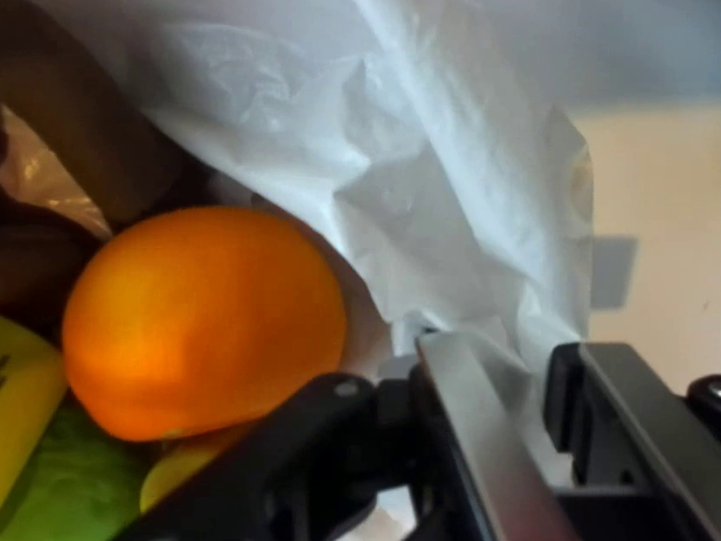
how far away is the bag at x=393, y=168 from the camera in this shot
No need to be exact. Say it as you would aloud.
One hundred sixty-three millimetres.

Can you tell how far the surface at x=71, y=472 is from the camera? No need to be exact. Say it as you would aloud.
One hundred eighty-two millimetres.

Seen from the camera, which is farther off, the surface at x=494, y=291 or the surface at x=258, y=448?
The surface at x=494, y=291.

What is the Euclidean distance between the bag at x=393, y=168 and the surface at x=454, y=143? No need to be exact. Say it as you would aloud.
Twenty-four millimetres.

